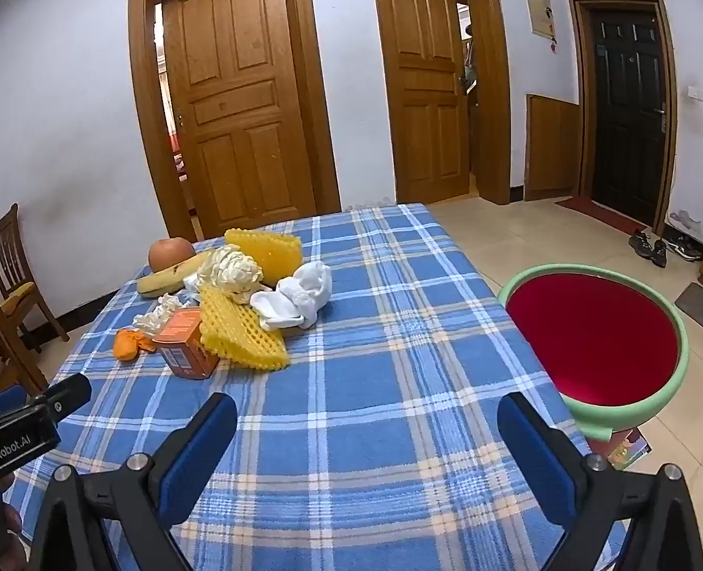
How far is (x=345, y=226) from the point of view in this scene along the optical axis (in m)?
0.503

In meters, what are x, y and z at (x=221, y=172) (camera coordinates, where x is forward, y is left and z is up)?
(1.790, 0.821, 0.720)

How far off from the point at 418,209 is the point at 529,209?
203.3 centimetres

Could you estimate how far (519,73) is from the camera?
1695mm

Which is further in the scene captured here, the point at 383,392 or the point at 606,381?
the point at 606,381

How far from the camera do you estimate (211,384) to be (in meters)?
0.243

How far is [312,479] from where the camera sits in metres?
0.166

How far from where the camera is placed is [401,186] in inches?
73.79

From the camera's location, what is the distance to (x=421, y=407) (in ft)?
0.662

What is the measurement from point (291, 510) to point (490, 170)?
255.5cm

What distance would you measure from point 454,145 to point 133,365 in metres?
2.513

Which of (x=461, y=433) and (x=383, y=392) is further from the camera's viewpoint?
(x=383, y=392)

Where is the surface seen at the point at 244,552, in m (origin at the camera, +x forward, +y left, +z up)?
(0.123, 0.063, -0.148)

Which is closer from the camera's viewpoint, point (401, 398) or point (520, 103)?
point (401, 398)

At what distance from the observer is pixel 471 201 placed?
228.6 centimetres

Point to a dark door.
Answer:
[625, 107]

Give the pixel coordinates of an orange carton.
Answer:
(187,342)

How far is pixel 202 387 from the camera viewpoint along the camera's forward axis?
242 millimetres

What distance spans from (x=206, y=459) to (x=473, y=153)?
9.111ft
